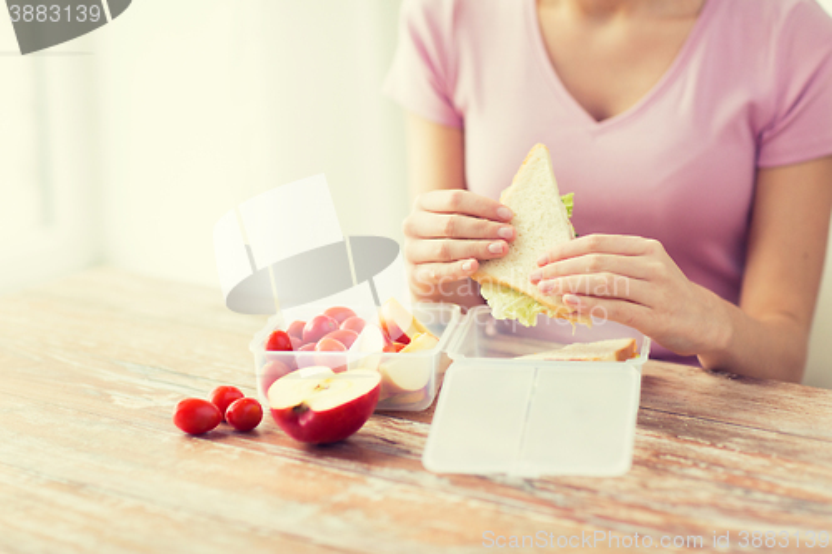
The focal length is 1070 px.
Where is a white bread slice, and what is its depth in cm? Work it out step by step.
Pixel: (533, 232)
Edges: (529, 295), (536, 145)
Size in pixels = √((536 - 529)² + (295 - 145)²) = 150 px
True size ≈ 11.2 cm
Depth = focal length · true size / size in pixels = 1070 · 11.2 / 150 = 79.9 cm
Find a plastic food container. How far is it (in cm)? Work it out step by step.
Pixel: (534, 403)
Edges: (436, 406), (638, 398)
Size in pixels = √((638 - 436)² + (406 - 398)²) = 202 px
True size ≈ 12.9 cm
Depth = focal length · true size / size in pixels = 1070 · 12.9 / 202 = 68.3 cm
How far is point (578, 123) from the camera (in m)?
0.96
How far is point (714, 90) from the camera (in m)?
0.93
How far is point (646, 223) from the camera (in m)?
0.96
